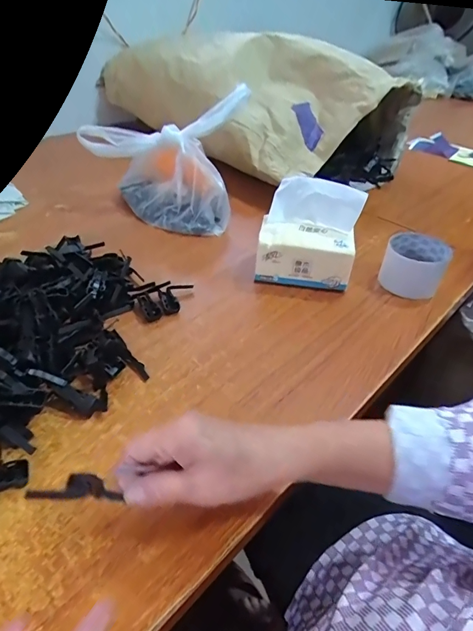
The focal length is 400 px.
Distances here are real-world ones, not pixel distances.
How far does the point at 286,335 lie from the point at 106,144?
457mm

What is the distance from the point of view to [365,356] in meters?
0.48

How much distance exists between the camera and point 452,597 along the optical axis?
0.925ft

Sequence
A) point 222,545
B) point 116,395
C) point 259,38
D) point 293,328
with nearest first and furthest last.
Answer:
1. point 222,545
2. point 116,395
3. point 293,328
4. point 259,38

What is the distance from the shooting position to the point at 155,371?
1.448ft

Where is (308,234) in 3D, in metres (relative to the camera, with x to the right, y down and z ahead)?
(0.098, -0.110, 0.542)

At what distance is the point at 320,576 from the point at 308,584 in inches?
0.59

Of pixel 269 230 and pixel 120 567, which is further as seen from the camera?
pixel 269 230

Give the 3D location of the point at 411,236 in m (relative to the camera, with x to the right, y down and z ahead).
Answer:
(0.256, -0.115, 0.582)

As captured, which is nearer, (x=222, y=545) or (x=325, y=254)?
(x=222, y=545)

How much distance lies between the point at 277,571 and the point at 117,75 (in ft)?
3.62

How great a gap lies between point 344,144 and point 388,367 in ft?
1.90

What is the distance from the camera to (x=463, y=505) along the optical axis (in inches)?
11.75

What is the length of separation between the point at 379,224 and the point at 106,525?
0.63 meters

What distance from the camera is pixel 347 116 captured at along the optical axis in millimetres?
783

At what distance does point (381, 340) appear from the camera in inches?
19.66

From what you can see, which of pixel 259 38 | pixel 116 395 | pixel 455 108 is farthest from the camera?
pixel 455 108

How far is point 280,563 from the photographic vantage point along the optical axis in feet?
1.77

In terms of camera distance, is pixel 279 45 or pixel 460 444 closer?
pixel 460 444

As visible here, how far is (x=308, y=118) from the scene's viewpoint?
0.79 m

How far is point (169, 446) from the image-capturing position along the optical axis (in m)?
0.28

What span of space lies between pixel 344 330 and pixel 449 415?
213 mm

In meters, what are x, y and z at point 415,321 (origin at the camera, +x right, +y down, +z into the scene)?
(0.238, 0.008, 0.528)
